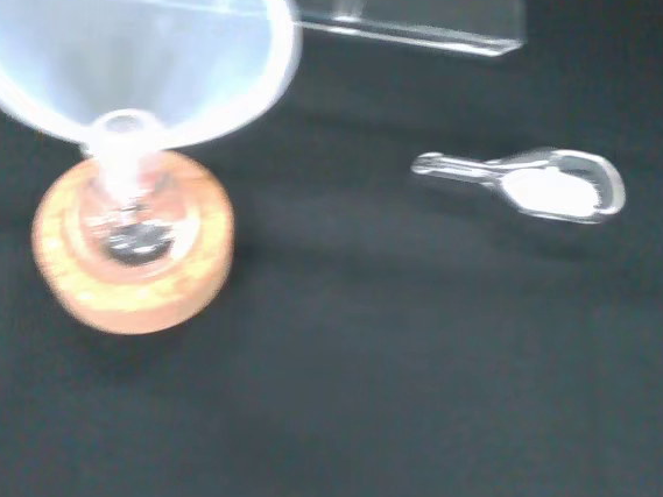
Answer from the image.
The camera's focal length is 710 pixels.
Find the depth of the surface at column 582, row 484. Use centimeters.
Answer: 31.5 centimeters
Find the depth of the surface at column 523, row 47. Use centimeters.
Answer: 41.9 centimeters
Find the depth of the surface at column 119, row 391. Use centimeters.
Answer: 30.5 centimeters
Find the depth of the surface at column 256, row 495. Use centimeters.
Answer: 29.4 centimeters
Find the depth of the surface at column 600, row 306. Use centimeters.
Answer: 35.4 centimeters
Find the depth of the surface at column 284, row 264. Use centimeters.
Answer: 33.9 centimeters
